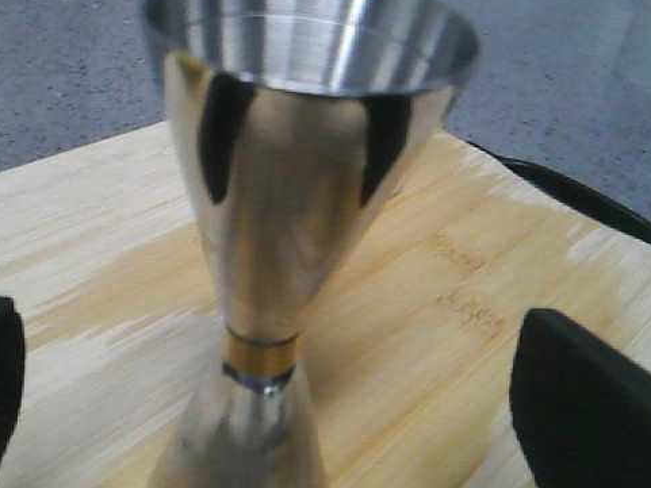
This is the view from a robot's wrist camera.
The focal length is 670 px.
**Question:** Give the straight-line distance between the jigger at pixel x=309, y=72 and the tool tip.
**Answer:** 4.8 cm

